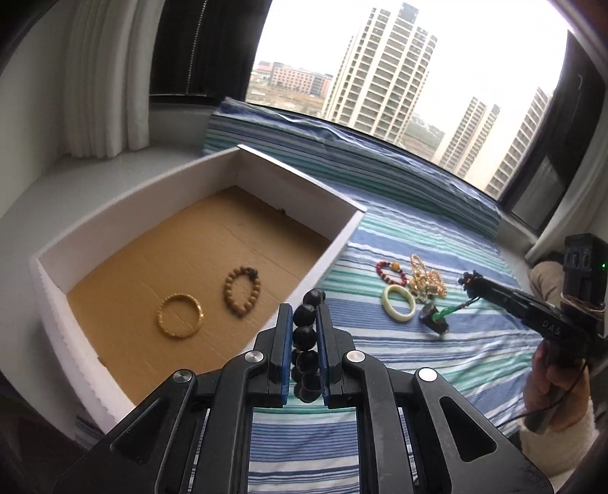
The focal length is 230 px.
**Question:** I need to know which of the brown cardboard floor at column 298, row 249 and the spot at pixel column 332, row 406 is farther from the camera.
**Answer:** The brown cardboard floor at column 298, row 249.

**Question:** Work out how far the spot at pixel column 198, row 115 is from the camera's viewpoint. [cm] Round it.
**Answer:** ~58 cm.

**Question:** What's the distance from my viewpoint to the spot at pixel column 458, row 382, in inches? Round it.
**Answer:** ~13 in.

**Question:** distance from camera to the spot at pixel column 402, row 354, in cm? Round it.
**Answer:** ~35 cm.

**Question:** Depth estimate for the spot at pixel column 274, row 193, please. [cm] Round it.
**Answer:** ~50 cm.

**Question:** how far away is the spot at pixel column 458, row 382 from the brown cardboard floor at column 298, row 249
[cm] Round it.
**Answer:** ~42 cm.

